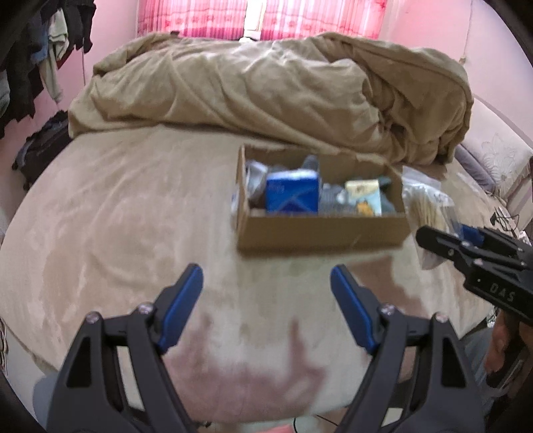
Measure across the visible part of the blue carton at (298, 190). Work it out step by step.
True size ≈ 5.7 cm
Opposite edges: (265, 190), (319, 191)
Size in the image = sqrt((319 - 265)^2 + (191 - 190)^2) = 54 px
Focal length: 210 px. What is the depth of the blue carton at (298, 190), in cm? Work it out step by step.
Depth = focal length * true size / size in the image = 210 * 5.7 / 54 = 22.2 cm
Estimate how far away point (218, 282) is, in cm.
20.0
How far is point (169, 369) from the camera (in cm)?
13.5
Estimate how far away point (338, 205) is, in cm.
24.5
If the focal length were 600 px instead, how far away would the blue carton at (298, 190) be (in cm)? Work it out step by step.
Depth = focal length * true size / size in the image = 600 * 5.7 / 54 = 63.3 cm
